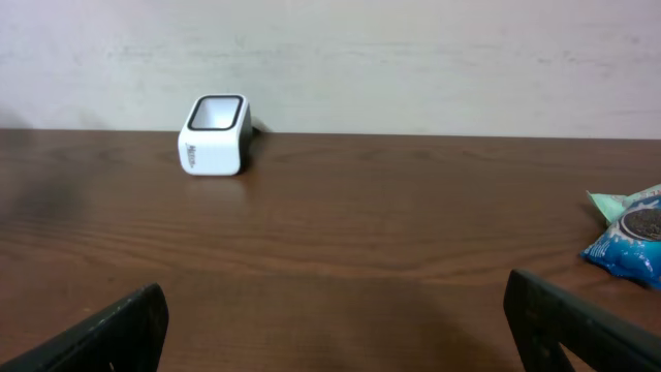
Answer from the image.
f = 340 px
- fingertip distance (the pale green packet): 16.6 inches
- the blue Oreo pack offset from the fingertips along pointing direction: 7.3 inches
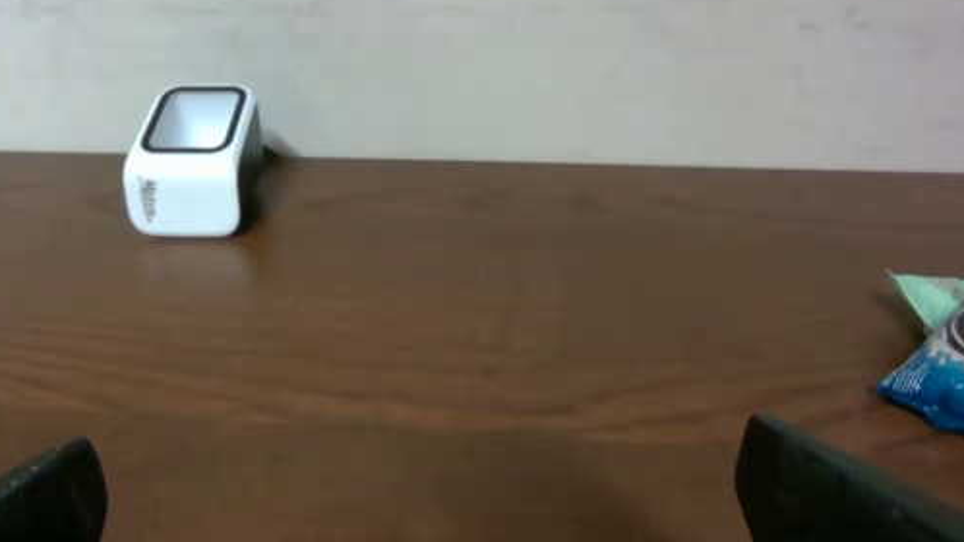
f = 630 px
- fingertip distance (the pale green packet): 16.7 inches
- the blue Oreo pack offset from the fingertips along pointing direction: 7.3 inches
